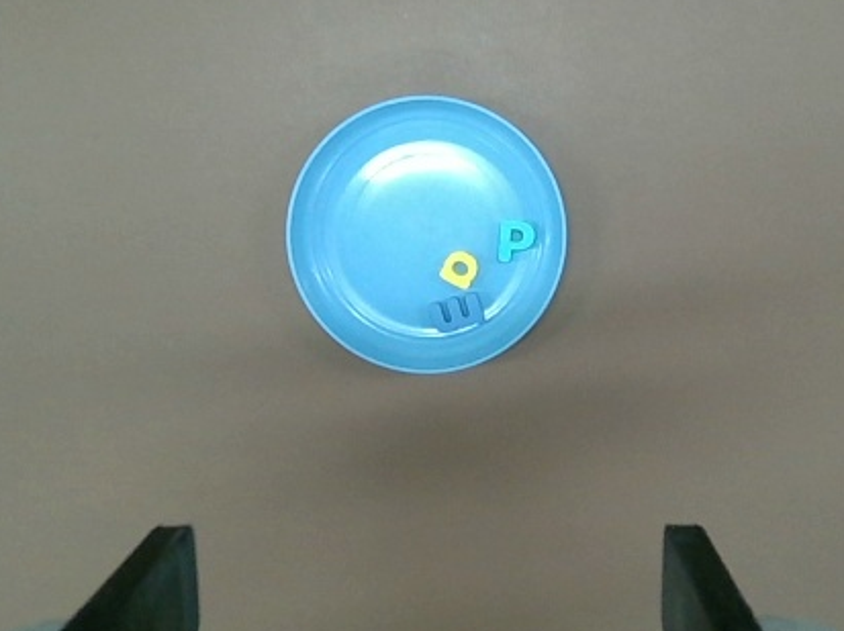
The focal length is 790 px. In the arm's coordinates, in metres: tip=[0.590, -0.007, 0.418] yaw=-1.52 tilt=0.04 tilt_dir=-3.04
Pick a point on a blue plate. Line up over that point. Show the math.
Blue plate: pixel (364, 217)
Spot straight below the gripper: (467, 258)
Offset right in the image ≈ -0.075 m
Offset up in the image ≈ 0.031 m
Image right, in the arm's axes = (cos(yaw), sin(yaw)) = (cos(-1.52), sin(-1.52)) = (0.051, -0.999)
Image up, in the arm's axes = (-sin(yaw), cos(yaw)) = (0.999, 0.051)
Move = offset right × image right + offset up × image up = -0.075 × (0.051, -0.999) + 0.031 × (0.999, 0.051) = (0.027, 0.077) m
Target = tip + move = (0.590, -0.007) + (0.027, 0.077) = (0.617, 0.070) m
Distance to move = √(0.027² + 0.077²) = 0.082 m
Lined up before the move (within 0.02 m)? 0.082 ≥ 0.02, so no
